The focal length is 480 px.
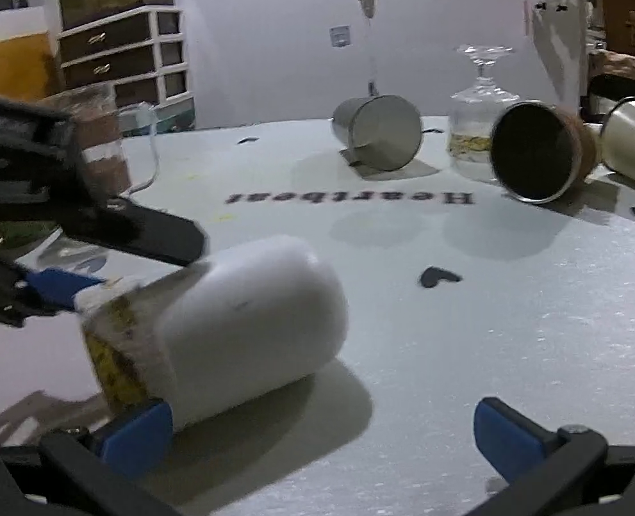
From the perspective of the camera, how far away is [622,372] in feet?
0.574

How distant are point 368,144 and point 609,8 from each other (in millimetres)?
3148

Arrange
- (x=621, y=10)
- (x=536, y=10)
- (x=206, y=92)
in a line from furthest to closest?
(x=621, y=10) > (x=206, y=92) > (x=536, y=10)

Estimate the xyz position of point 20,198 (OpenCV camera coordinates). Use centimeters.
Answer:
(-9.0, -1.9, 12.5)

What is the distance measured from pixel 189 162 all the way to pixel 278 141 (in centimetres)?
11.9

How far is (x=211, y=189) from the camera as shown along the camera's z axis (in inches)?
18.09

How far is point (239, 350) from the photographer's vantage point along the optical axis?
158 mm

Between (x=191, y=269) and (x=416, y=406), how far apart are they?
0.329 ft

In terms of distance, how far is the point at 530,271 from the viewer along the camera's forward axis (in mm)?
260

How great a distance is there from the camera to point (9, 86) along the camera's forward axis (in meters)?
1.193

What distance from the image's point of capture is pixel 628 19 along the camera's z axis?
2.374 meters

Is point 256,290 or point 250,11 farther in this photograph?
point 250,11

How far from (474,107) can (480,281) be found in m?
0.207

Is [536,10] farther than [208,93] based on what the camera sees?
No

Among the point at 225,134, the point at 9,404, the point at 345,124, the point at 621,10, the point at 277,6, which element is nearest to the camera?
the point at 9,404

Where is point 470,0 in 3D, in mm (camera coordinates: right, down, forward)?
(383, -661, 1043)

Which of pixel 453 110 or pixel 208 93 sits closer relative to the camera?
pixel 453 110

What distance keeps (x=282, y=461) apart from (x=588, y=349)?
0.146m

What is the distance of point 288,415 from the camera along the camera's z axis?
0.597 feet

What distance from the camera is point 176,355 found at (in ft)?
0.489

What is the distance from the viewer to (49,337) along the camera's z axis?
0.247 m

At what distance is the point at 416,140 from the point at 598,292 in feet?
0.837

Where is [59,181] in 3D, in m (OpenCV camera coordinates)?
(-0.076, -0.023, 0.124)
